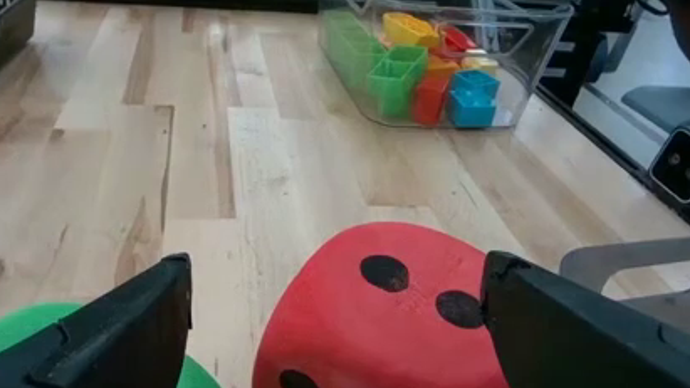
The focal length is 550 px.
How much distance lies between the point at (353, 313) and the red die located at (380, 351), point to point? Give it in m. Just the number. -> 0.016
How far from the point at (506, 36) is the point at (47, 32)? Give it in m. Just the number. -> 0.453
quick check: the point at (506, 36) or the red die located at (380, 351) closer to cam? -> red die located at (380, 351)
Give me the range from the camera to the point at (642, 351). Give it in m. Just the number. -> 0.071
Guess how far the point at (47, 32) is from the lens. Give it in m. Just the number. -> 0.538
